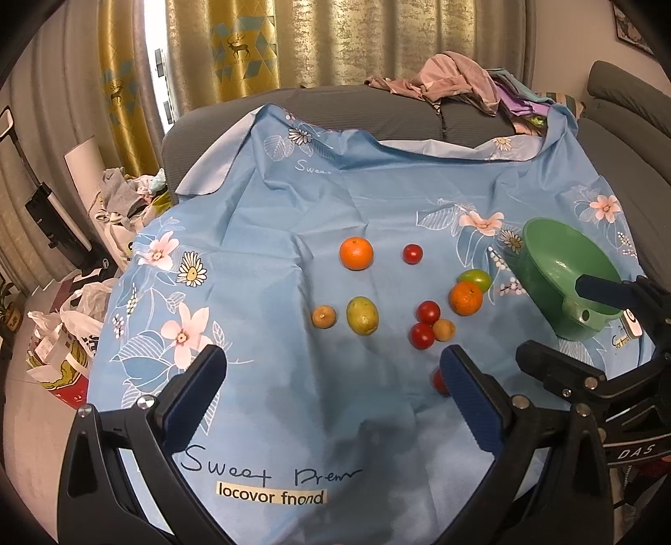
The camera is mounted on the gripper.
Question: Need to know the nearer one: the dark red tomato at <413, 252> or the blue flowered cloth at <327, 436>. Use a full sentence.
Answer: For the dark red tomato at <413, 252> versus the blue flowered cloth at <327, 436>, closer to the camera is the blue flowered cloth.

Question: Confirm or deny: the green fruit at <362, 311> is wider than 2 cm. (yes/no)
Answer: Yes

